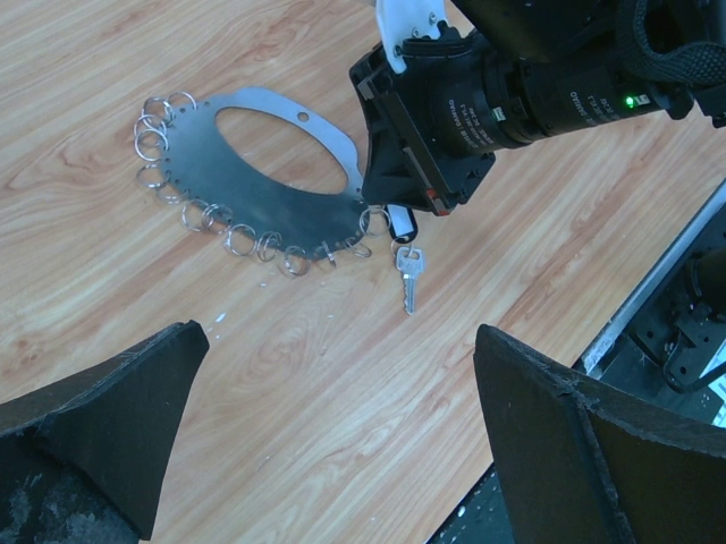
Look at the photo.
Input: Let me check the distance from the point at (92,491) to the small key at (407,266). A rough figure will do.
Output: 31 cm.
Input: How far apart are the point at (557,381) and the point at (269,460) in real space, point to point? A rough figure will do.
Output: 26 cm.
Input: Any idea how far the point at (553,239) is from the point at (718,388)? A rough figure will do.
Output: 19 cm.
